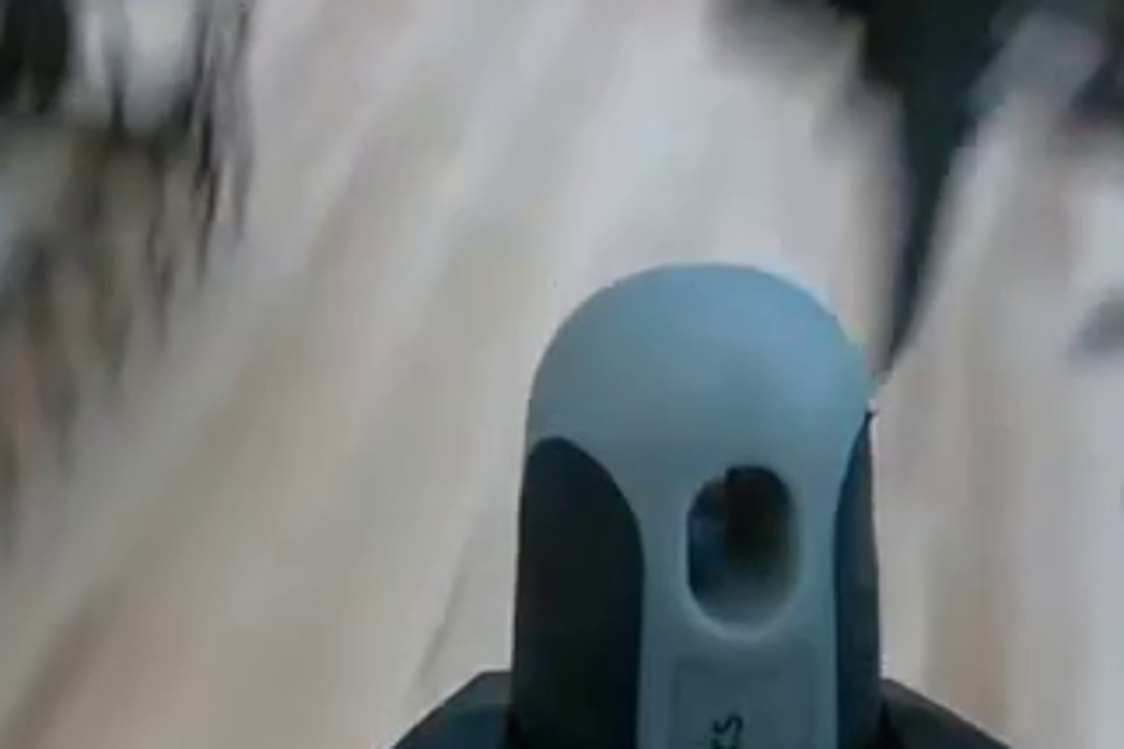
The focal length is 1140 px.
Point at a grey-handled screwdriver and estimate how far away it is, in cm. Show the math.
Pixel: (691, 649)
Opposite edges: (516, 710), (877, 710)
Apparent size = 877 - 516 = 361 px
True size ~ 2.8 cm
Depth = focal length * true size / apparent size = 1140 * 2.8 / 361 = 8.8 cm
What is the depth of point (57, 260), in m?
0.35
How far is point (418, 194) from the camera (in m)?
0.39
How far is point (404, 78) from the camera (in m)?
0.42
